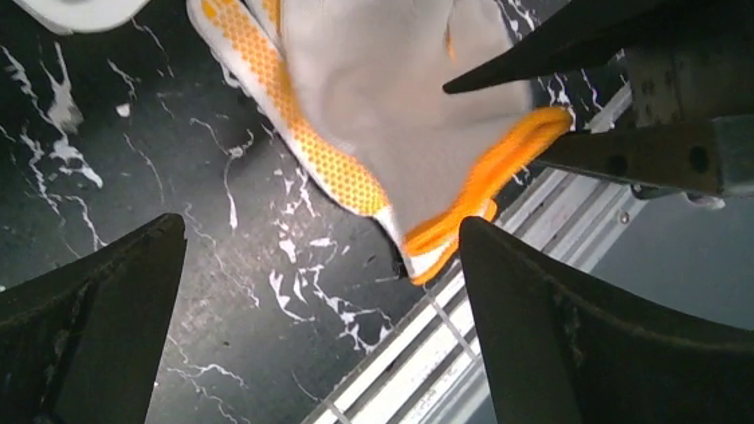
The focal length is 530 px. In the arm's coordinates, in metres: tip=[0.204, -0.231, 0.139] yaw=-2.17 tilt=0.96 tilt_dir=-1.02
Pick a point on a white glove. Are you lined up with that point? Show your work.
White glove: at (370, 58)
Where the gripper would land if lowered vertically: (195, 191)
Error right in the image ≈ 0.089 m
Error up in the image ≈ 0.069 m
Image right, in the arm's axes = (cos(yaw), sin(yaw)) = (cos(-2.17), sin(-2.17)) = (-0.564, -0.826)
Image up, in the arm's axes = (-sin(yaw), cos(yaw)) = (0.826, -0.564)
Move = error right × image right + error up × image up = 0.089 × (-0.564, -0.826) + 0.069 × (0.826, -0.564) = (0.007, -0.112) m
Target = tip + move = (0.204, -0.231) + (0.007, -0.112) = (0.211, -0.343) m
Length of the move = √(0.007² + (-0.112)²) = 0.112 m
Lined up (within 0.02 m)? 0.112 ≥ 0.02, so no
